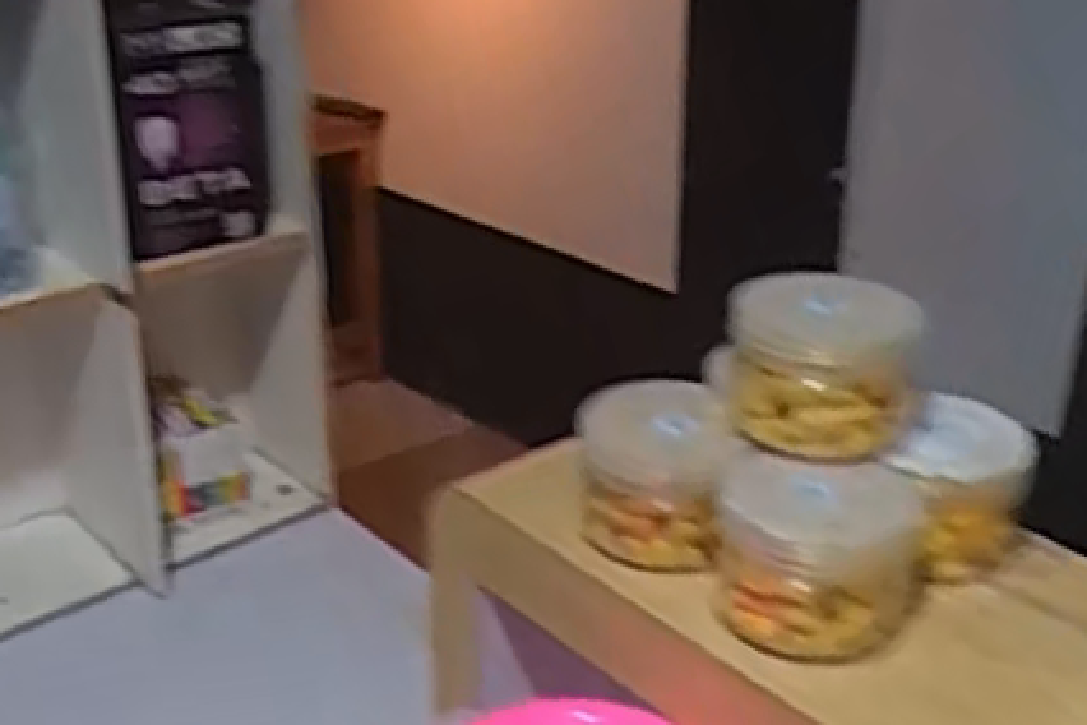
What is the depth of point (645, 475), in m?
0.672
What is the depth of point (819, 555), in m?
0.611
